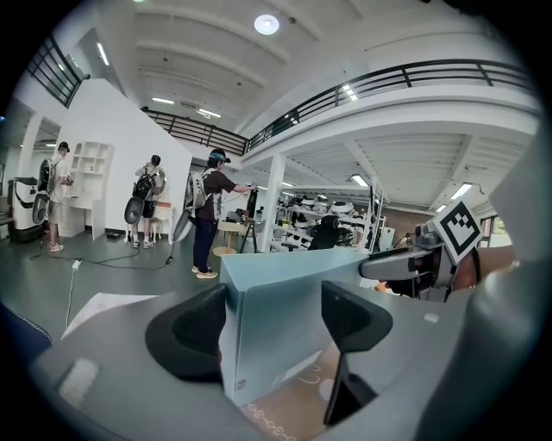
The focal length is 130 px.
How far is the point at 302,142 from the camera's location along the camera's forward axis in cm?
220.5

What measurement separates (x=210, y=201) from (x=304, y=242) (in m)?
2.326

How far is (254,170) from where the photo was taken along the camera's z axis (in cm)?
553.2

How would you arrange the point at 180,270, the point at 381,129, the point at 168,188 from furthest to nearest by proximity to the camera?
the point at 168,188 → the point at 180,270 → the point at 381,129

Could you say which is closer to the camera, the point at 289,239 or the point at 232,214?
the point at 289,239

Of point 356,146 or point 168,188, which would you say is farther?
point 168,188

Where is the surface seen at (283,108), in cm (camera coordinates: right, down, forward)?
(31.6, -455.3, 438.6)

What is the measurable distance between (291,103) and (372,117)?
4301mm

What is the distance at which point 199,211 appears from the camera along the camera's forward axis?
1.405 meters

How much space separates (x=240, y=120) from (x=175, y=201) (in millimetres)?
6297

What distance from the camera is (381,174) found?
2.962 meters

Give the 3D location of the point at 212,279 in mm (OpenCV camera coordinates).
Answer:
(-863, 826, 1590)

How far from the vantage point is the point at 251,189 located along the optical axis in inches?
67.32

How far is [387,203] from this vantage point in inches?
200.35

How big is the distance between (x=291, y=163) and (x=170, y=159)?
3123 millimetres

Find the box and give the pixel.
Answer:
(277, 336)

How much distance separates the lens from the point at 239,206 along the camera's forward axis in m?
6.101

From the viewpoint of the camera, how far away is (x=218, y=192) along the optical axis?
1.502m
